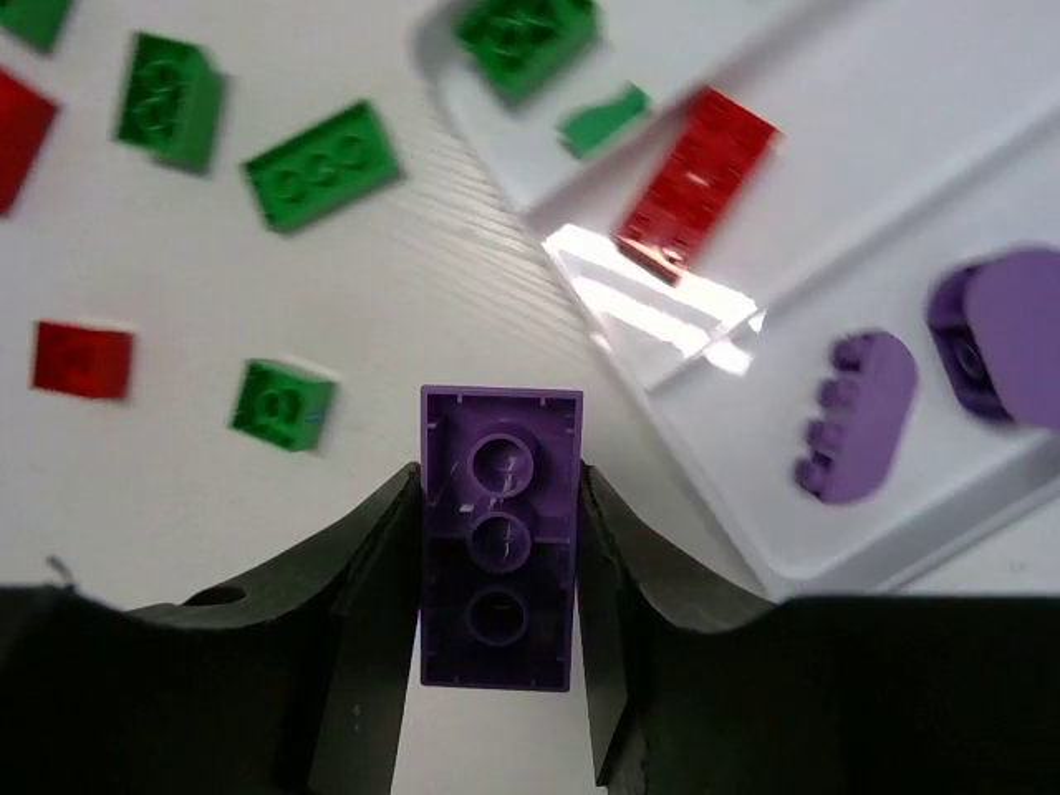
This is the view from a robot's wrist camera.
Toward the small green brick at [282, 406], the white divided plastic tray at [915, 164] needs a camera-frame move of 25 centimeters left, 9 centimeters down and 3 centimeters forward.
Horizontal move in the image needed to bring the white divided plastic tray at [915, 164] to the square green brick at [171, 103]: left.
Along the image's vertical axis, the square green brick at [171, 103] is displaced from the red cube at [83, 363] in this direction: up.
